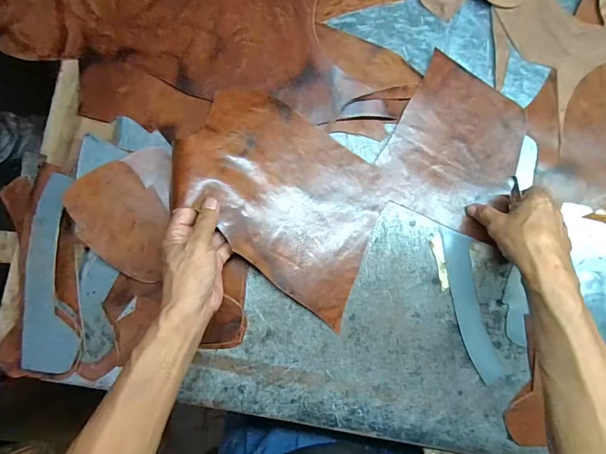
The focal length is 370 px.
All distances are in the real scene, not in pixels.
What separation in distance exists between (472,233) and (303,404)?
30.3 cm

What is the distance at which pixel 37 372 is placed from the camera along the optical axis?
0.440 m

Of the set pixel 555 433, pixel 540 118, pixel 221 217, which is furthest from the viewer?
pixel 540 118

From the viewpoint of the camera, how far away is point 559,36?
486 mm

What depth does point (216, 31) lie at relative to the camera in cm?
48.4

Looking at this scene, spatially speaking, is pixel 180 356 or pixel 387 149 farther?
pixel 387 149

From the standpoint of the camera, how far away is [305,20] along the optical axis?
0.453 meters

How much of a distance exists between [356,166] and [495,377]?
31.7 cm

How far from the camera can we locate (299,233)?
1.495 ft

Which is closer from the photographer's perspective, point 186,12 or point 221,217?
point 221,217

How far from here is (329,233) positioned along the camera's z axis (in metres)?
0.463

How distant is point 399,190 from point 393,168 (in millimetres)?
29

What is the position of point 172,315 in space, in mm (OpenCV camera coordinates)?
(-120, 83, 350)

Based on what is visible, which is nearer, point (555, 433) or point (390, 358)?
point (555, 433)

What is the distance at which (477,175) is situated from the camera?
0.466 metres

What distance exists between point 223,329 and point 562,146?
19.61 inches

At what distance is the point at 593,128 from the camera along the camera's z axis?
0.462m

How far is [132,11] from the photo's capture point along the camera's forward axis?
0.497 meters

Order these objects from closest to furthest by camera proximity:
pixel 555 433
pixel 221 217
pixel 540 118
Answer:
pixel 555 433, pixel 221 217, pixel 540 118

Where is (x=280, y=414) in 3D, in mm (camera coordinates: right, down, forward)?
(-25, 227, 441)

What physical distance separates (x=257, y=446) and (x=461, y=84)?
555mm

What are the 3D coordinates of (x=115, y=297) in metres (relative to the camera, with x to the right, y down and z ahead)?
(-0.226, 0.086, 0.461)

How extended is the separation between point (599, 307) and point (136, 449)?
1.769ft
